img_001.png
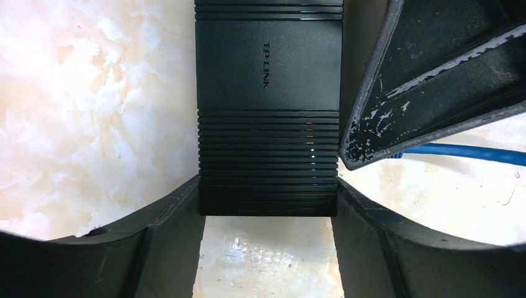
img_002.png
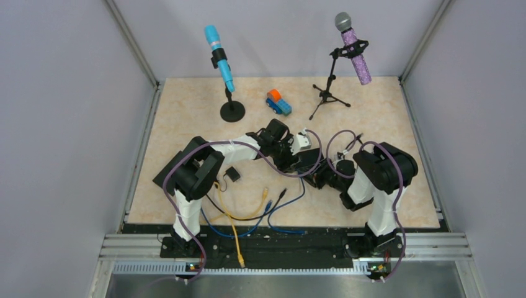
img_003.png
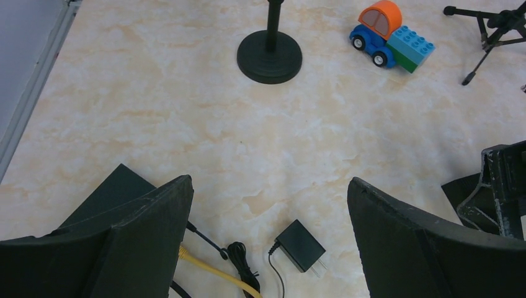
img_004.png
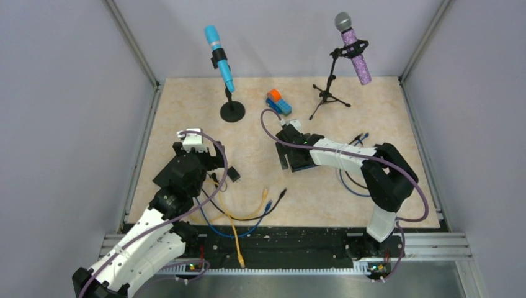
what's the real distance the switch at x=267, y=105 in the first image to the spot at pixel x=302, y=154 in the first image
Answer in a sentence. Going straight from the switch at x=267, y=105 in the first image to the spot at pixel x=302, y=154 in the first image covers 2.7 cm.
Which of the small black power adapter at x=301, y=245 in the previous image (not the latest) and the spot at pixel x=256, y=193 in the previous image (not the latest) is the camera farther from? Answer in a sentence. Comparing how far the small black power adapter at x=301, y=245 in the previous image (not the latest) and the spot at pixel x=256, y=193 in the previous image (not the latest) are from the camera, the farther is the spot at pixel x=256, y=193 in the previous image (not the latest).
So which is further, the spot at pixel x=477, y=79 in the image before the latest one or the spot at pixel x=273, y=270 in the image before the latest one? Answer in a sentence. Between the spot at pixel x=477, y=79 in the image before the latest one and the spot at pixel x=273, y=270 in the image before the latest one, the greater distance from the camera belongs to the spot at pixel x=477, y=79 in the image before the latest one.
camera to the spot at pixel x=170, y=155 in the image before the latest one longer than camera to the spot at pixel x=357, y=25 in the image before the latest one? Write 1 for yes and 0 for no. 0
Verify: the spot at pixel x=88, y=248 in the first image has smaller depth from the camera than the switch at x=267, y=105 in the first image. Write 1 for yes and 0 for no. 1
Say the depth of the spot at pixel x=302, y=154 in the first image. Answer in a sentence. From where the picture was taken, the spot at pixel x=302, y=154 in the first image is about 12.3 cm away.
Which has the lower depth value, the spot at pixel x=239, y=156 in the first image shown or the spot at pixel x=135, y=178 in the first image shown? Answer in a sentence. Of the two, the spot at pixel x=239, y=156 in the first image shown and the spot at pixel x=135, y=178 in the first image shown, the one nearest the camera is the spot at pixel x=239, y=156 in the first image shown.
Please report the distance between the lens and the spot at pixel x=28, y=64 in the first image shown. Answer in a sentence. The spot at pixel x=28, y=64 in the first image shown appears at a camera distance of 14.1 cm.
